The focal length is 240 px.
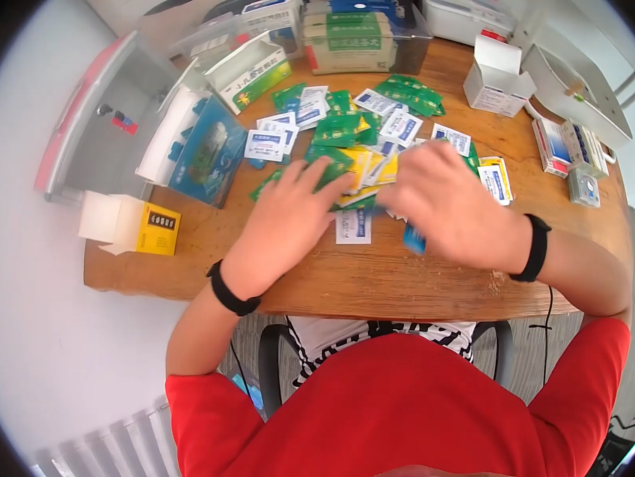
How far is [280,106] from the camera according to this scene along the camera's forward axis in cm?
39.2

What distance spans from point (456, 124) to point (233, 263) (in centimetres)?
41.7

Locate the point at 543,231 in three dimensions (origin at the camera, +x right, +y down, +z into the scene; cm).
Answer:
(22.8, -1.0, 16.7)

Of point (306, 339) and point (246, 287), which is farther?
point (306, 339)

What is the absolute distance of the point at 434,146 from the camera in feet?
0.63

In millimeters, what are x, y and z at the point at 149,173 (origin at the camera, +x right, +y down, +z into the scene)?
(-219, -86, 253)

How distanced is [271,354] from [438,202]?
46.0cm

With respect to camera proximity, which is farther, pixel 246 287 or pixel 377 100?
pixel 377 100

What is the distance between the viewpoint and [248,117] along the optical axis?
41.4 cm

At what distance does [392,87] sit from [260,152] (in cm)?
26.1

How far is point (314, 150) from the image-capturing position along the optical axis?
359 millimetres

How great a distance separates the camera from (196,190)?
314mm

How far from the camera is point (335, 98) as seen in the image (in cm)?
35.8

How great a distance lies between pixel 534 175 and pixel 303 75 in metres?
0.49

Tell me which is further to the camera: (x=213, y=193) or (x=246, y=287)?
(x=213, y=193)

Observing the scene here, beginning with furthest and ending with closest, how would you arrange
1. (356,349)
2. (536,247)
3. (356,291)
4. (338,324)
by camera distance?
(338,324), (356,349), (356,291), (536,247)

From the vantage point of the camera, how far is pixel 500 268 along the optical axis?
190mm

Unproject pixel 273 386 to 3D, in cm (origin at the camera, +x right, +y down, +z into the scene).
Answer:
(-9.9, 32.7, 46.3)

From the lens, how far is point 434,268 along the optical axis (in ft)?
1.06

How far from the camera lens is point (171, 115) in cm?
25.1

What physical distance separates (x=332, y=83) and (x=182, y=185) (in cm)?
32.6

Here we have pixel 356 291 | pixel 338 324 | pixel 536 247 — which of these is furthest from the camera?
pixel 338 324

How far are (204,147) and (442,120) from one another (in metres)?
0.39
